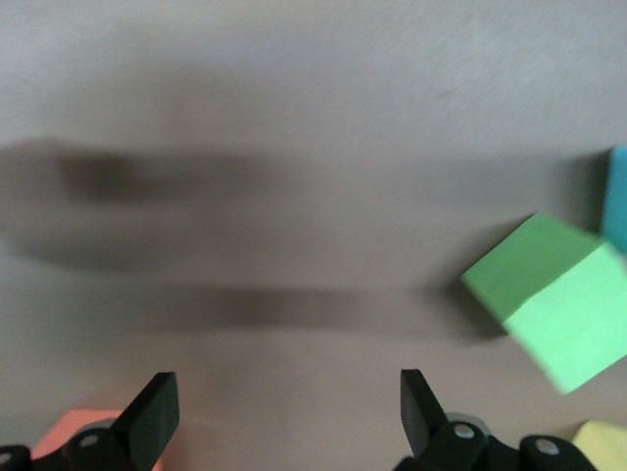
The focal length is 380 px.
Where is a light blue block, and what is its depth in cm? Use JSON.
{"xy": [612, 228], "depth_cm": 22.6}
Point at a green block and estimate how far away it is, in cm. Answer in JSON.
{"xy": [552, 282], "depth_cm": 18.4}
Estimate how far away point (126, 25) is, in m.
0.21
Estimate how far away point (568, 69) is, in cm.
20.7
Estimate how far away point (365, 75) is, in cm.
21.1
